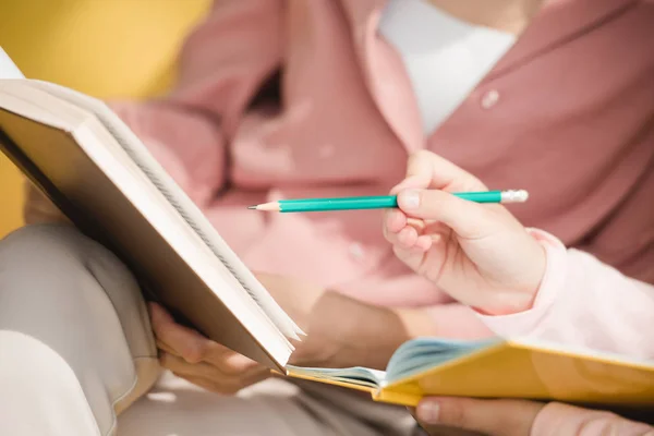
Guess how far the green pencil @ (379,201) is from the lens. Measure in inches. 22.0 inches
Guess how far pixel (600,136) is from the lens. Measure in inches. 27.2 inches
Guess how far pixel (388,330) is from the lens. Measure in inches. 25.5 inches
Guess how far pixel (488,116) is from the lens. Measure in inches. 27.1 inches
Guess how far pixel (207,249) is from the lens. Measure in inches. 19.5 inches
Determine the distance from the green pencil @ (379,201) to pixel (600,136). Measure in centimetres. 22.9 centimetres
